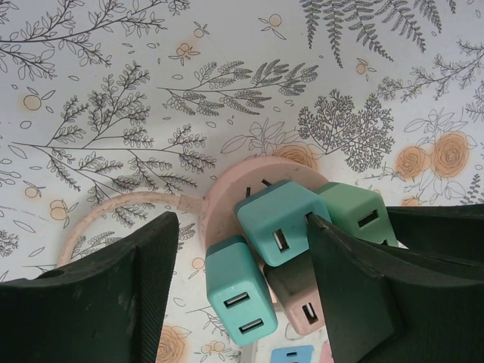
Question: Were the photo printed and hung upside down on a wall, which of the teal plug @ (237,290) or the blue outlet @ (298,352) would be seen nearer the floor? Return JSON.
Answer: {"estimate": "the teal plug"}

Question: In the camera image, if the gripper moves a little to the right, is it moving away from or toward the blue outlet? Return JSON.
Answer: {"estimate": "toward"}

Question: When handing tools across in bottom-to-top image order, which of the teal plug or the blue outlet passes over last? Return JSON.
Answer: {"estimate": "the teal plug"}

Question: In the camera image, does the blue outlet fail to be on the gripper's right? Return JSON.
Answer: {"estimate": "no"}

